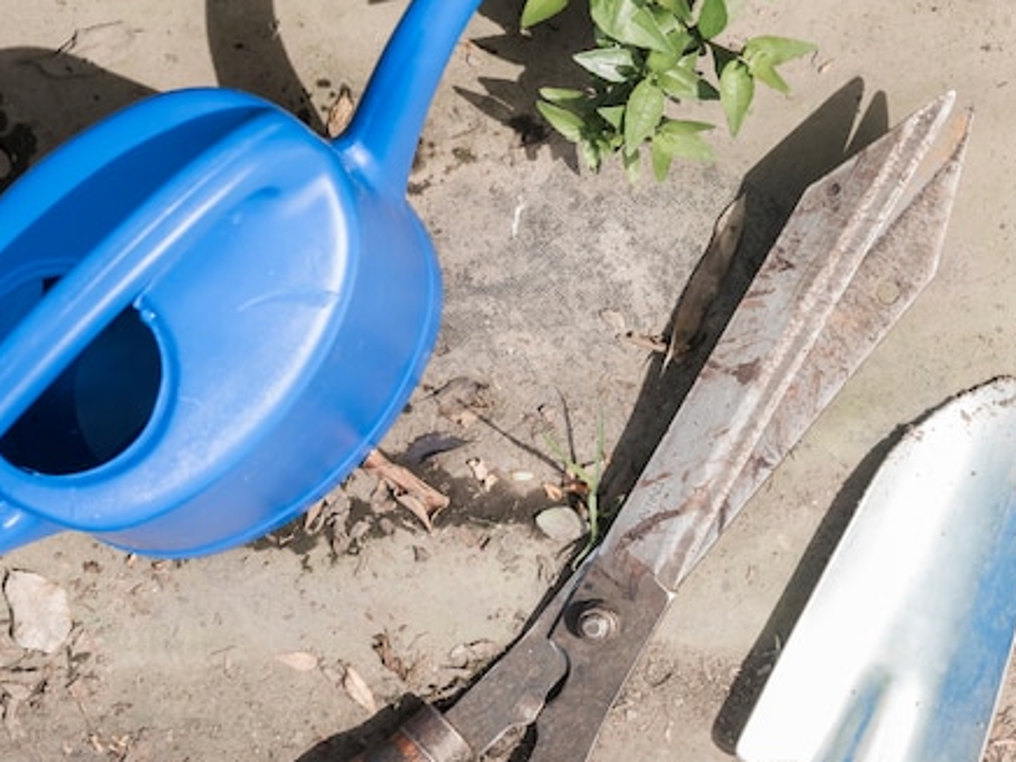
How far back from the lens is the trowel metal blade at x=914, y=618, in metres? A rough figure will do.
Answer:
0.80 metres
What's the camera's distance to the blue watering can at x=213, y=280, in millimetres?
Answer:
677 millimetres
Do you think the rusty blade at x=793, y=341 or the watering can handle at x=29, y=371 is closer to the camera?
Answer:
the watering can handle
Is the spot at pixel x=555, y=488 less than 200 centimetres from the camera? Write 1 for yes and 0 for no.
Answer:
1
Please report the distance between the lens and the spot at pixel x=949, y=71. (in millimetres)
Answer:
827 millimetres
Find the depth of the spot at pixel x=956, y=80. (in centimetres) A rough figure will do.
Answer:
83 centimetres
